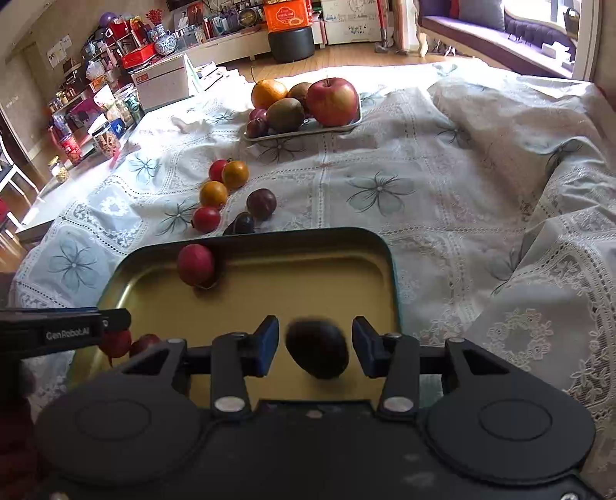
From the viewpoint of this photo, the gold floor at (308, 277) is 26.7cm away.
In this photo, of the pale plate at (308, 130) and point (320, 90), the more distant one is the pale plate at (308, 130).
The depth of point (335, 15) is 202.5cm.
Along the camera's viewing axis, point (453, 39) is 127.6cm out.
